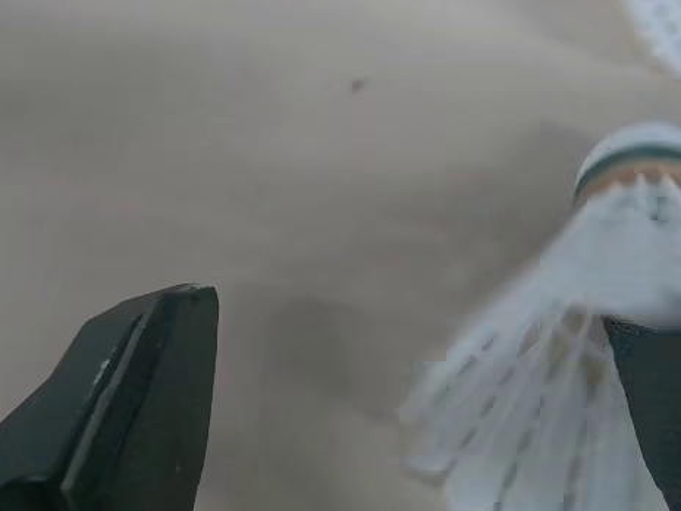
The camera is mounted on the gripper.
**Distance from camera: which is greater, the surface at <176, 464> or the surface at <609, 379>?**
the surface at <609, 379>

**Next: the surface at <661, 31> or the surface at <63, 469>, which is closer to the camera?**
the surface at <63, 469>

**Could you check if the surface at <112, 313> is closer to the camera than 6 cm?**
no

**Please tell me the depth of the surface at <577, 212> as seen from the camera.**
approximately 11.0 cm

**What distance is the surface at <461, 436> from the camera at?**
approximately 10.4 cm

